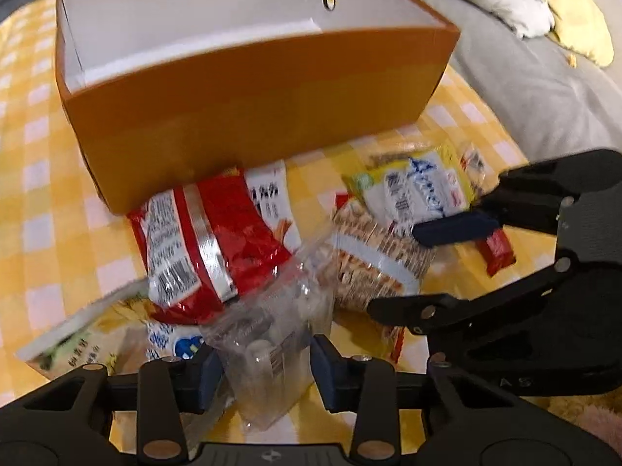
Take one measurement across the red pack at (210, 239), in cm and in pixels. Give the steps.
Real size: about 7.3 cm
Endpoints: (148, 277), (257, 211)
Size in pixels = sqrt((257 - 148)^2 + (277 - 211)^2) = 127 px
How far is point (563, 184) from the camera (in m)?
0.132
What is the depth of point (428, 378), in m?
0.090
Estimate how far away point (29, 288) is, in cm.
21.8
